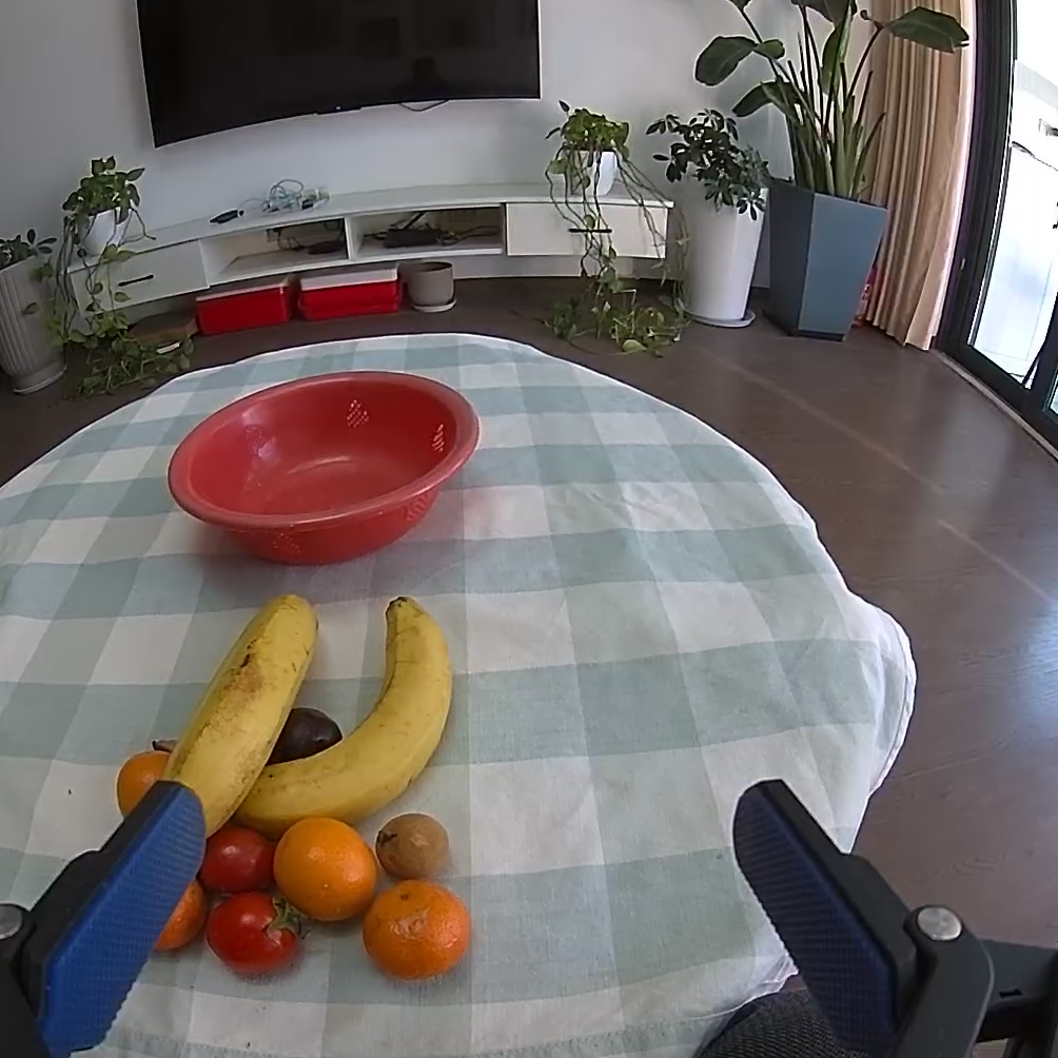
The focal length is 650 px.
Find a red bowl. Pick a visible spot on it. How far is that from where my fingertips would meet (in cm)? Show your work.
Where the fingertips would meet: at (472, 780), depth ~ 12.9 cm
Red bowl: at (327, 467), depth ~ 45.8 cm
Ahead = object depth - fingertip depth = 45.8 - 12.9 = 32.9 cm
Right of the fingertips ~ -10.3 cm
Down from the fingertips ~ -13.6 cm
Distance = sqrt(ahead**2 + right**2 + down**2) = sqrt(32.9**2 + (-10.3)**2 + (-13.6)**2) = 37.1 cm
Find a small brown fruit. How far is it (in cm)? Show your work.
Position in the image: (409, 843)
Edge pixels: (375, 848), (448, 844)
Apparent size = sqrt((448 - 375)**2 + (848 - 844)**2) = 73 px
Real size ~ 2.7 cm
Depth = focal length * real size / apparent size = 650 * 2.7 / 73 = 24.0 cm
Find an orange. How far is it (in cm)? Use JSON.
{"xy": [414, 933], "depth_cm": 19.3}
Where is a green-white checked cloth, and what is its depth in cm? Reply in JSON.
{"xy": [661, 643], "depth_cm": 32.1}
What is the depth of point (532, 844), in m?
0.248
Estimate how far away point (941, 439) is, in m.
1.455
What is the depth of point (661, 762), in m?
0.273
